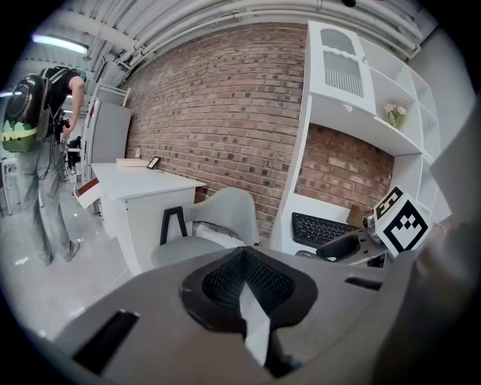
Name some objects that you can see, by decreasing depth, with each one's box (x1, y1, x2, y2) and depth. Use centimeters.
1. black photo frame: [147, 156, 161, 170]; 95.7 cm
2. gray chair: [151, 187, 259, 267]; 68.9 cm
3. black keyboard: [292, 213, 358, 249]; 29.3 cm
4. white desk: [270, 193, 349, 255]; 28.5 cm

